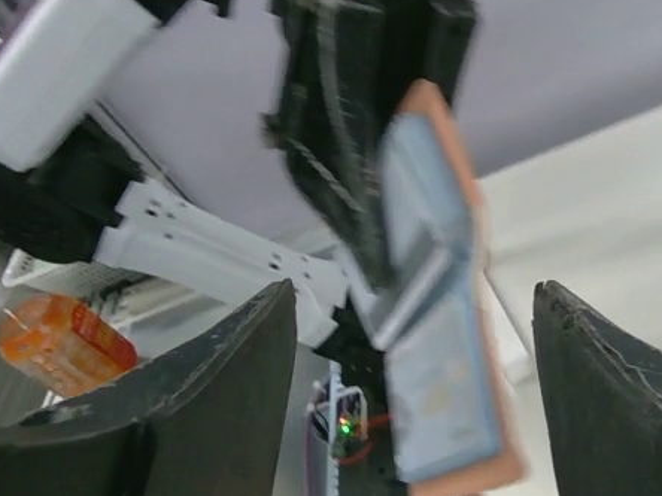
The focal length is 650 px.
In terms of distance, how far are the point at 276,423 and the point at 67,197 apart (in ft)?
1.32

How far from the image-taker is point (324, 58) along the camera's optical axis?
26.2 cm

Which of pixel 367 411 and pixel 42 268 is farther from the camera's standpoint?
pixel 42 268

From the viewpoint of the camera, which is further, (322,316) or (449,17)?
(322,316)

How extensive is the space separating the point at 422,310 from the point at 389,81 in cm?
10.1

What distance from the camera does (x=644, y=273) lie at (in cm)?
59.4

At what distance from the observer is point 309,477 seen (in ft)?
2.13

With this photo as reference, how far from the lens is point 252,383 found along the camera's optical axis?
110 millimetres

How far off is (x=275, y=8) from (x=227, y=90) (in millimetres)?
476

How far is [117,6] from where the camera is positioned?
36.1 centimetres

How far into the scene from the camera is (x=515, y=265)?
686 millimetres

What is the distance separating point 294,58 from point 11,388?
2712 millimetres

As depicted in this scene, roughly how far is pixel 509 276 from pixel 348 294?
0.687 ft

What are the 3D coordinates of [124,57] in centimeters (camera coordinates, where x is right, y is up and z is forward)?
(-11.8, 11.2, 39.0)

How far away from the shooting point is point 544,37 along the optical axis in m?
0.71

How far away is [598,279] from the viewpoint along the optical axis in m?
0.62

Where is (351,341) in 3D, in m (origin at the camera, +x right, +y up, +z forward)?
(0.020, -0.080, 0.559)

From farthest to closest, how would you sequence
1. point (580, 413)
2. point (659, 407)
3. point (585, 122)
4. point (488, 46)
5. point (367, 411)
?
1. point (585, 122)
2. point (488, 46)
3. point (367, 411)
4. point (580, 413)
5. point (659, 407)

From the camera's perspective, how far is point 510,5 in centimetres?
69.0

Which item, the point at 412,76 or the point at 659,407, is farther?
the point at 412,76

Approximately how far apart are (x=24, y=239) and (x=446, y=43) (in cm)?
35.7

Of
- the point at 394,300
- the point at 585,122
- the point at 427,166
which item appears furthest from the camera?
the point at 585,122

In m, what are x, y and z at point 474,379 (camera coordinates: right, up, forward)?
(0.050, -0.045, 0.221)
